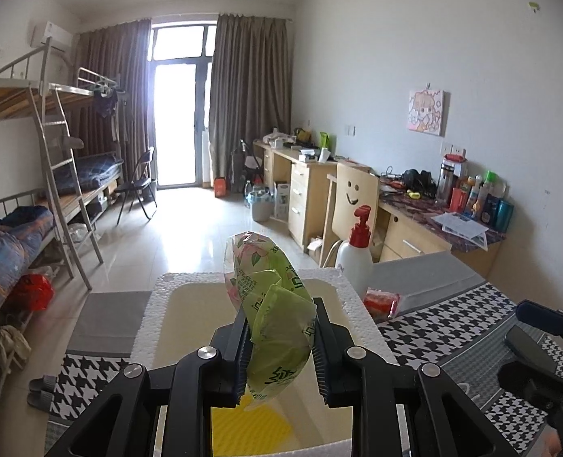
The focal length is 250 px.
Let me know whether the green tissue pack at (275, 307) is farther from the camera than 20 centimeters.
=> No.
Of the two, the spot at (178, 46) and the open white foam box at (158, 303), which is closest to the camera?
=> open white foam box at (158, 303)
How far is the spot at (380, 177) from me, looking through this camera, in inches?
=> 59.6
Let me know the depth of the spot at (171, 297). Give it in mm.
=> 186
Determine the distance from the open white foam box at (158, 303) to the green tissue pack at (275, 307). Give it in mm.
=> 131
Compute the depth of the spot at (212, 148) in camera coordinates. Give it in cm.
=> 337.2
